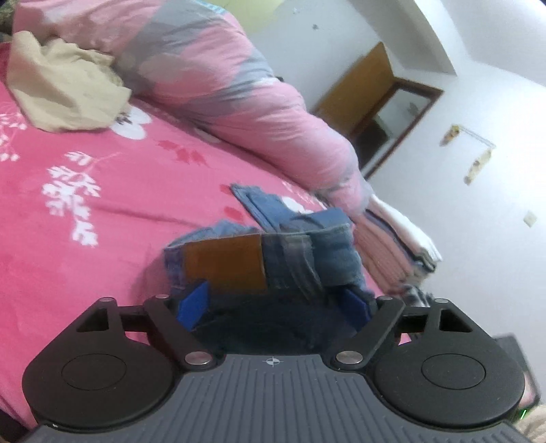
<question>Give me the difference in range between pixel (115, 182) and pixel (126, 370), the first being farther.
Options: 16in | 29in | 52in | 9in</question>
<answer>9in</answer>
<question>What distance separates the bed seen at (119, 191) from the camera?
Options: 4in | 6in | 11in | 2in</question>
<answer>11in</answer>
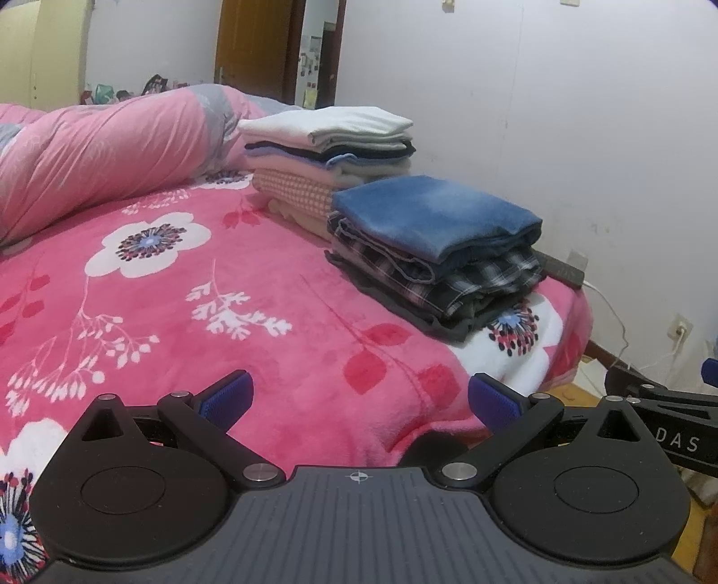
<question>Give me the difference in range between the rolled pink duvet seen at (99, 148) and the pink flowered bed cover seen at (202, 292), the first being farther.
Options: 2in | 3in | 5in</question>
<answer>5in</answer>
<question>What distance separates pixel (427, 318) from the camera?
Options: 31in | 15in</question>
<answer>15in</answer>
